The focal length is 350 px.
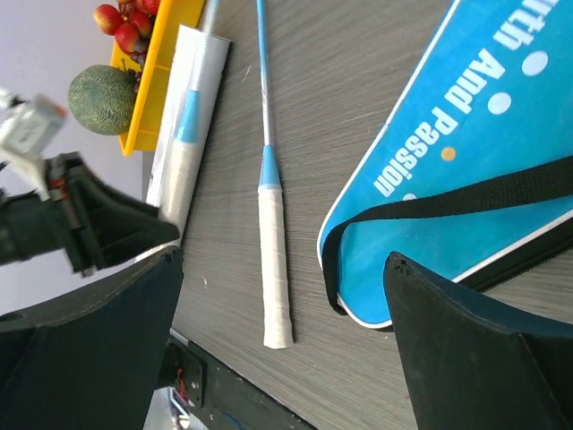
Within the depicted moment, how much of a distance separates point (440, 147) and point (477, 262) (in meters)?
0.074

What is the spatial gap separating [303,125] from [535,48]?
0.656 feet

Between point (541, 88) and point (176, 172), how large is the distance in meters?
0.302

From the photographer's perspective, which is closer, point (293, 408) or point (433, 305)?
point (433, 305)

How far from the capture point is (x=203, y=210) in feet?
1.702

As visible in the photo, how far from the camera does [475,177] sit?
203 millimetres

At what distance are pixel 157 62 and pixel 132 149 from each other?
16.7 centimetres

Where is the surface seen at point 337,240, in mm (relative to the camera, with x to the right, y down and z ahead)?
(39, 20, 271)

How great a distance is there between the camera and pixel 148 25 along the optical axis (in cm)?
56.3

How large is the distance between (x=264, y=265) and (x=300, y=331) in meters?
0.074

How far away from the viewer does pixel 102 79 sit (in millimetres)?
577

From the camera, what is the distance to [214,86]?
459mm

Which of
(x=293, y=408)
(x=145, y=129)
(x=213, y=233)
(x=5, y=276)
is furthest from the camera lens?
(x=5, y=276)

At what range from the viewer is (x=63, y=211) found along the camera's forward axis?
11.31 inches

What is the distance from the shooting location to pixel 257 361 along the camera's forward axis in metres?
0.405

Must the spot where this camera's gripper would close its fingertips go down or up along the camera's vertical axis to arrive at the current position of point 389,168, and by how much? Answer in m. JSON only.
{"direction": "up", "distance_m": 0.050}

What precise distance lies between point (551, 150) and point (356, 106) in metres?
0.151

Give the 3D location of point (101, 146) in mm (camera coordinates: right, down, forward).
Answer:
(-418, -153, 781)

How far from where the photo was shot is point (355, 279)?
0.262m

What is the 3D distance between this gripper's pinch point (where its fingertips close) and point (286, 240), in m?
0.215

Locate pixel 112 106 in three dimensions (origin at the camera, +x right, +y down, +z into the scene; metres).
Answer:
(-0.295, -0.182, 0.585)

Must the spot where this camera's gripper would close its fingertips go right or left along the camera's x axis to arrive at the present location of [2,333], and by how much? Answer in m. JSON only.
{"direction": "left", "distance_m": 0.044}

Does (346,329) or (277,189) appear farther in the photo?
(277,189)

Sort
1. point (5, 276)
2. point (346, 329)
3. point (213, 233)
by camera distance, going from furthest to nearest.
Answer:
1. point (5, 276)
2. point (213, 233)
3. point (346, 329)

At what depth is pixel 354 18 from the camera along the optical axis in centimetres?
29.4

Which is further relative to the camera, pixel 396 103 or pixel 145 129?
pixel 145 129

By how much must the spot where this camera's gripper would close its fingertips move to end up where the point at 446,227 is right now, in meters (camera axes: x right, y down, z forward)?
(0.100, -0.010, 0.064)
